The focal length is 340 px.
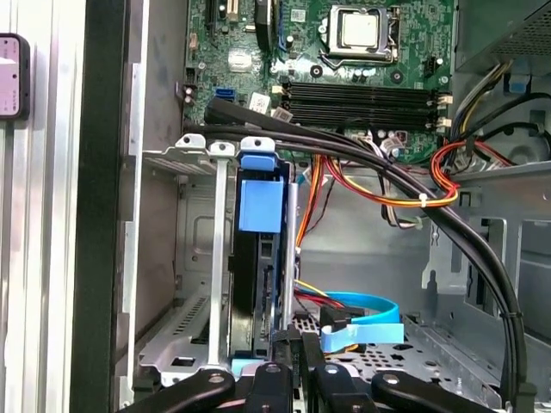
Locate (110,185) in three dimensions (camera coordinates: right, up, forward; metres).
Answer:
(-0.076, 0.012, 0.156)

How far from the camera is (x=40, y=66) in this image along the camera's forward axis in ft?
1.076

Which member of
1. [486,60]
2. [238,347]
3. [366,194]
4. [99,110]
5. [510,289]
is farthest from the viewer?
[486,60]

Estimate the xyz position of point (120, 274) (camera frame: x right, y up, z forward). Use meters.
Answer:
(-0.074, -0.030, 0.161)

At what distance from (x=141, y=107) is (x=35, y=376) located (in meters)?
0.323

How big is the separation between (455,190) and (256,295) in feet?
0.558

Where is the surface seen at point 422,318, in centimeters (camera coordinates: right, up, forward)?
(14.3, -10.6, 33.1)

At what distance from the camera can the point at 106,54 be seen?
0.155m

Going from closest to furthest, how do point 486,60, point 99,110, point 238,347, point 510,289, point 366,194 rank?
point 99,110 → point 238,347 → point 510,289 → point 366,194 → point 486,60

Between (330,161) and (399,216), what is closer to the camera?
(330,161)

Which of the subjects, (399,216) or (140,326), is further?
(399,216)

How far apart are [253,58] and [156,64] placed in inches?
3.95

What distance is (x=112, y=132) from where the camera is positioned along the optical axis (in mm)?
156

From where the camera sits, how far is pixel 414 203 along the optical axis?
0.757 feet

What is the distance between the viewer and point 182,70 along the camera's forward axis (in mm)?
308

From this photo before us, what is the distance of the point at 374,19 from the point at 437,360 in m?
0.291

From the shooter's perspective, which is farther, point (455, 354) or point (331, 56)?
point (331, 56)

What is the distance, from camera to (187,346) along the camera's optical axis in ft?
0.673

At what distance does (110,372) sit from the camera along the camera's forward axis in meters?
0.159

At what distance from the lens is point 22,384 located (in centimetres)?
33.2

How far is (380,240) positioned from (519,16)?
204mm

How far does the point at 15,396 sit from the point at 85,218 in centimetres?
30.2

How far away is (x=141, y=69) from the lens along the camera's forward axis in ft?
0.534
